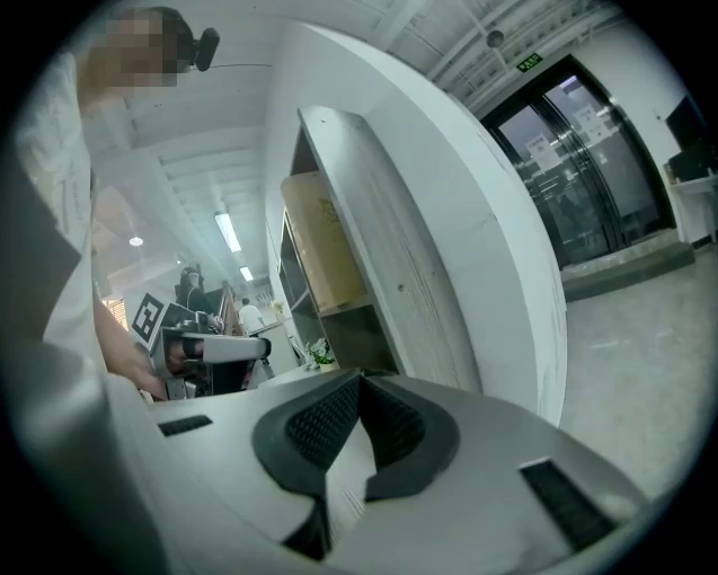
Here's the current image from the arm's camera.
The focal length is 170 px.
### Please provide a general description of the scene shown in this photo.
The photo is a fisheye view of a white indoor room, with dark gripper jaws in the foreground and a person in a light-coloured top at the left, whose face is pixelated. A shelving unit holding a tan, box-like object stands near the centre beside a white wall. Dark-framed double doors with a green sign above them are visible at the right, and other equipment and a further person appear in the background at the left.

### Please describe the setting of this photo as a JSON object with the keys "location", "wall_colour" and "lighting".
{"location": "indoor room resembling an office or workshop", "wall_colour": "white", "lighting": "ceiling lights"}

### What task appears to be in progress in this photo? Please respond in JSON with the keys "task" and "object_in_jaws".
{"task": "unclear; a person appears to be handling a gripper-like device near a shelving unit", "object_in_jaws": "none clearly visible"}

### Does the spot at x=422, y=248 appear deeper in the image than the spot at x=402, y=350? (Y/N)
Y

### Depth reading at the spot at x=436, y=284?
22.1 cm

